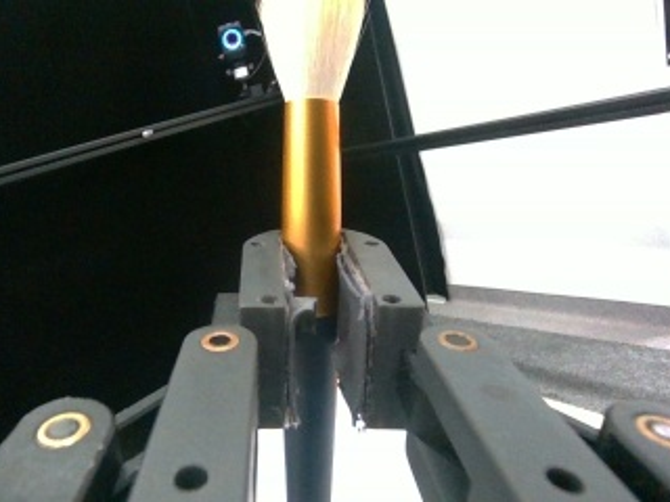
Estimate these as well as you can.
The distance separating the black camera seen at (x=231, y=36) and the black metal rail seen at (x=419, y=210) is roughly 36 in.
